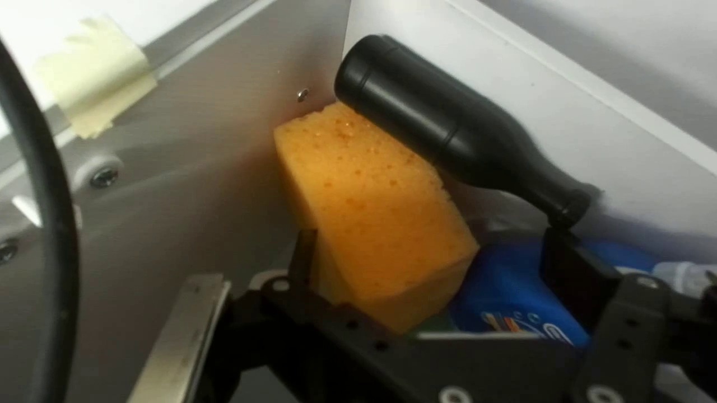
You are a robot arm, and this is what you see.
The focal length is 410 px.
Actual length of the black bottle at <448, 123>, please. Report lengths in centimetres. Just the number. 11.3
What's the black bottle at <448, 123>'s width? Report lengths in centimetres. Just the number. 3.3
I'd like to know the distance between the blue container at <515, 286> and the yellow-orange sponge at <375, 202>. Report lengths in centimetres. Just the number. 6.5
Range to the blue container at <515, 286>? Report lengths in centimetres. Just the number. 16.5
